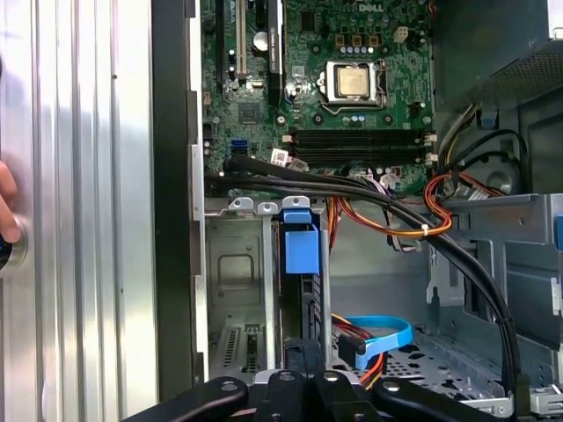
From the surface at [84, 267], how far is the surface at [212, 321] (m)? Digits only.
0.144
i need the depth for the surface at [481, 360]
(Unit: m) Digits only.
0.297
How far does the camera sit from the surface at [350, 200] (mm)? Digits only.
378
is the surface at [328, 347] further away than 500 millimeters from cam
No.
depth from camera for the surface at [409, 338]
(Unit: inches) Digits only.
8.1
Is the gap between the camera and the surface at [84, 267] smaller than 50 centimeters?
Yes.
